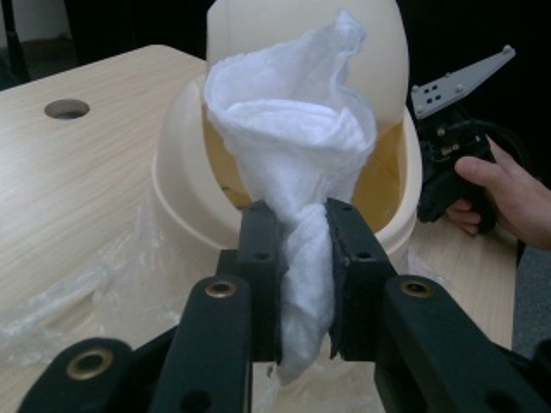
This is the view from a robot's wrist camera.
hey which is further back, pixel (x=298, y=279) or pixel (x=510, y=336)
Use a full sentence. -> As for pixel (x=298, y=279) and pixel (x=510, y=336), the farther away is pixel (x=510, y=336).
i need the depth for pixel (x=384, y=277)
Use mm. Use a full sentence. -> The distance between the camera and pixel (x=384, y=277) comes out to 78 mm.
Tell me how far into the scene pixel (x=436, y=93) sits, measured from the camera. Use mm. Tell me briefly. -> Along the camera's viewing axis, pixel (x=436, y=93) is 327 mm out.
What's the depth of pixel (x=288, y=241) in this frame in mm? Tell me briefly. -> The camera is separated from pixel (x=288, y=241) by 94 mm.
Pixel (x=45, y=212) and pixel (x=167, y=209): which is further from the camera? Use a full sentence. -> Between pixel (x=45, y=212) and pixel (x=167, y=209), the object deeper in the scene is pixel (x=45, y=212).
how far pixel (x=45, y=212) from pixel (x=167, y=209)
Use mm. Tell me briefly. -> distance from pixel (x=45, y=212) to pixel (x=167, y=209) is roughly 222 mm
